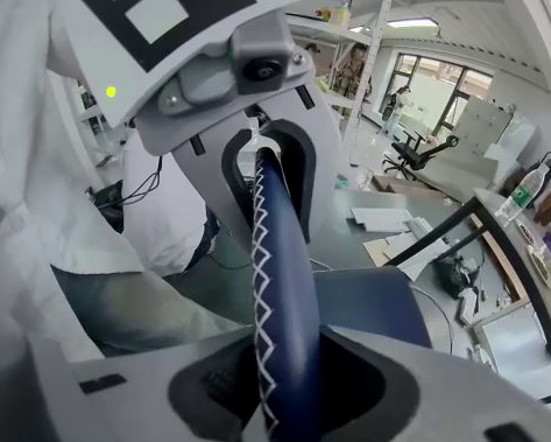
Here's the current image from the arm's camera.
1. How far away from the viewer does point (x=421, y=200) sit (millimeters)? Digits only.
1632
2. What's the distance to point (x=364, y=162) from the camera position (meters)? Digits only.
2.702
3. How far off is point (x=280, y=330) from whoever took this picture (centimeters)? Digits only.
7.2
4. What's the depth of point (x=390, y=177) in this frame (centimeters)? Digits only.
228.9
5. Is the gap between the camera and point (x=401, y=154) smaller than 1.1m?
no
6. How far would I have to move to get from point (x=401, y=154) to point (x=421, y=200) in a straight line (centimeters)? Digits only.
114.5
